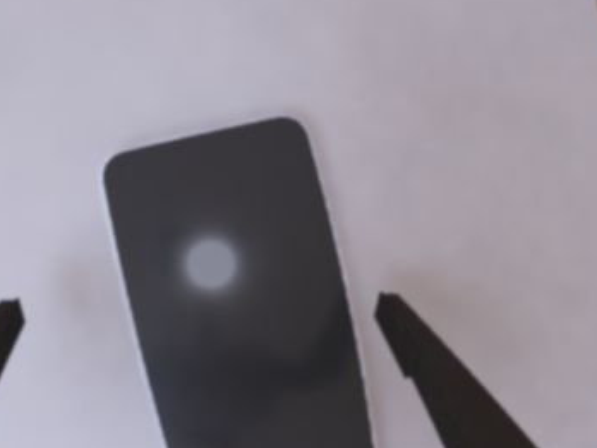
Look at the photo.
Comparing the phone located at column 244, row 328 and point column 565, row 153, the more distant object is point column 565, row 153.
In camera coordinates, point column 242, row 131 has a depth of 14.4 centimetres.
From where the picture was taken, point column 227, row 30 is about 15.3 centimetres away.
The camera's distance to point column 402, row 234 comes out to 16.3 centimetres.
The segment joining point column 402, row 234 and the phone located at column 244, row 328 has a length of 6.7 centimetres.
For point column 428, row 141 versus point column 112, row 311, the deeper object is point column 428, row 141.
